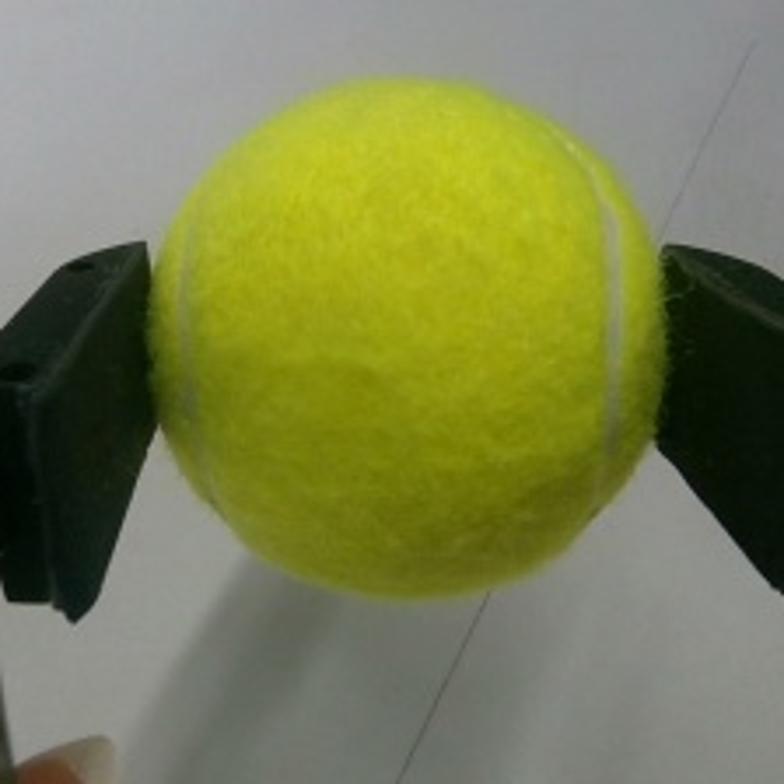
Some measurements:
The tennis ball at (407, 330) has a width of 63 mm.
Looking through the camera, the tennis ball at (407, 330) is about 79 mm away.
